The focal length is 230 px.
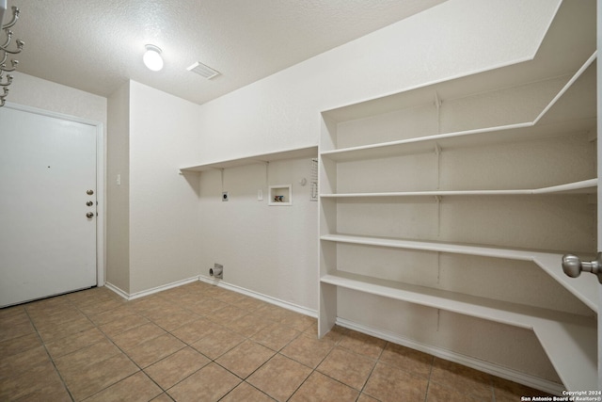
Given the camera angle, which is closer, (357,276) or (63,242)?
(357,276)

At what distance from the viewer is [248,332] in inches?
79.4

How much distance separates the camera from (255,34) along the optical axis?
2.02 metres

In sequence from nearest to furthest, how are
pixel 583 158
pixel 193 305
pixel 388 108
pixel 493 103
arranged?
1. pixel 583 158
2. pixel 493 103
3. pixel 388 108
4. pixel 193 305

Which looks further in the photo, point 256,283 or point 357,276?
point 256,283

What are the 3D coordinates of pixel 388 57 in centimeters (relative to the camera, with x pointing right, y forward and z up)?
(73, 191, 118)

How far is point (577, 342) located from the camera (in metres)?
1.02

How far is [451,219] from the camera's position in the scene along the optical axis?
164 cm

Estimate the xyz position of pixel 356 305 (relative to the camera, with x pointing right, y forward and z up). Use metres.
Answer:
(0.50, 2.05, -0.93)

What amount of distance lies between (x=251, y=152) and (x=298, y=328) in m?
1.96

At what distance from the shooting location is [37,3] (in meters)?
1.69

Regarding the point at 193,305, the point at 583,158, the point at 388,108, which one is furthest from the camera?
the point at 193,305

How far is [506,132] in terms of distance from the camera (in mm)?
1284

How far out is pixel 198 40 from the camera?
209 centimetres

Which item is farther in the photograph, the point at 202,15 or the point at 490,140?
the point at 202,15

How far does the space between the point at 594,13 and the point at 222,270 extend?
3470mm

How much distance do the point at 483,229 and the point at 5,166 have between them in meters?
4.54

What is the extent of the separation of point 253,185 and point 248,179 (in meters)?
0.12

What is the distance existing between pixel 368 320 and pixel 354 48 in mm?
2398

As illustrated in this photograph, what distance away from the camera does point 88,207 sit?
3.02m

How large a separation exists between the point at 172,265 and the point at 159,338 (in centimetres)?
127

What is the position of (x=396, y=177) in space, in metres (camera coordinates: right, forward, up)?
(0.76, 1.85, 0.19)

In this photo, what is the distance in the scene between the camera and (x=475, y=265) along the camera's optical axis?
1562mm
